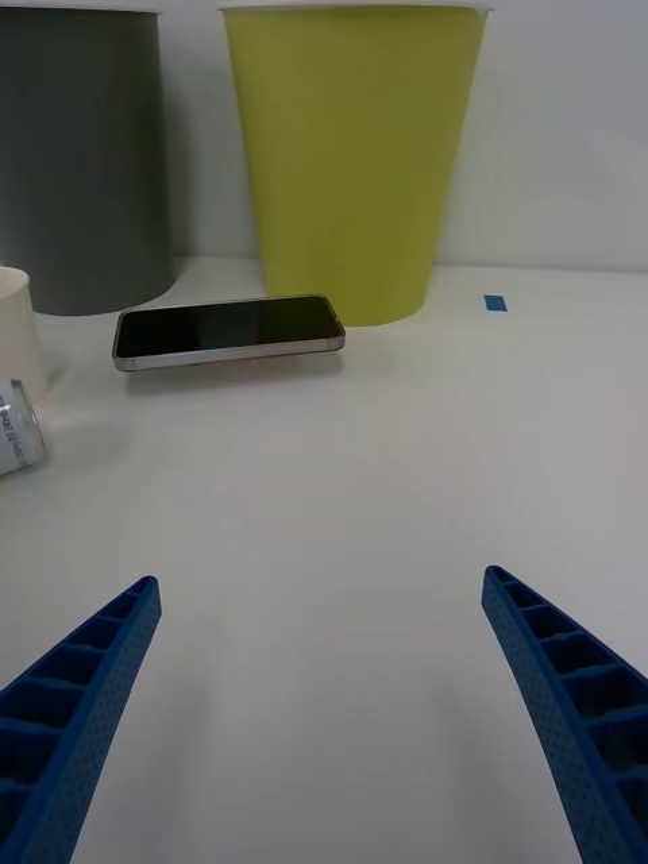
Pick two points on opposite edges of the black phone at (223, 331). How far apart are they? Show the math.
Real size ~ 16.1 cm
Opposite edges: (113, 343), (338, 319)
Size in the image = sqrt((338 - 113)**2 + (343 - 319)**2) = 226 px
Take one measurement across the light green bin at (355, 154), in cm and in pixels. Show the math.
Real size ~ 22.5 cm
Opposite edges: (355, 7), (361, 326)
Size in the image = sqrt((361 - 355)**2 + (326 - 7)**2) = 319 px
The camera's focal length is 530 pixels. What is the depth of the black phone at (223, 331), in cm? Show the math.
Distance from the camera = focal length * real size / size in the image = 530 * 16.1 / 226 = 37.8 cm
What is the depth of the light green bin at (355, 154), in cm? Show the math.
Distance from the camera = focal length * real size / size in the image = 530 * 22.5 / 319 = 37.4 cm
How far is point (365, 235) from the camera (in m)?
0.424
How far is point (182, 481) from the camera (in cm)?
31.0
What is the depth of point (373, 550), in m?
0.270
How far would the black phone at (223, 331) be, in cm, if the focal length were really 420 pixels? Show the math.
Distance from the camera = focal length * real size / size in the image = 420 * 16.1 / 226 = 29.9 cm
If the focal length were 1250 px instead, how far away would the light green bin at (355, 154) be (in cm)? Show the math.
Distance from the camera = focal length * real size / size in the image = 1250 * 22.5 / 319 = 88.2 cm
